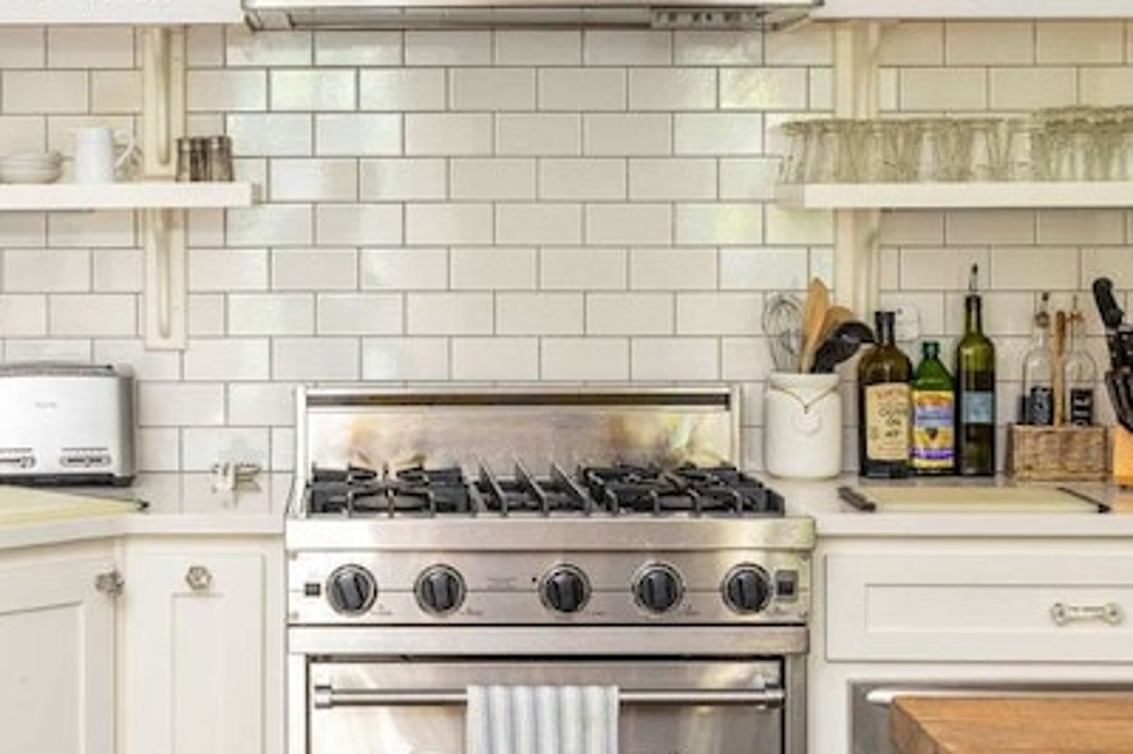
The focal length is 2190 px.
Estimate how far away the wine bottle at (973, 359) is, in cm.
398.4
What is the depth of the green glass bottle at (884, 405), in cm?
393.6
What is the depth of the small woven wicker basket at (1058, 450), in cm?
388.3
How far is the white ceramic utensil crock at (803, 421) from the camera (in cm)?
385.0
